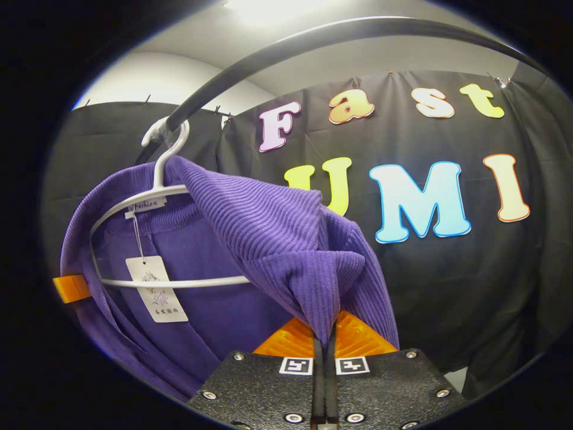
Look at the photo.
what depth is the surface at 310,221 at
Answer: Roughly 12.5 centimeters.
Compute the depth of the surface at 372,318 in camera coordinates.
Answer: Roughly 11.1 centimeters.
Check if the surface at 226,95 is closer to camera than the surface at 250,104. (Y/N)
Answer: Y.
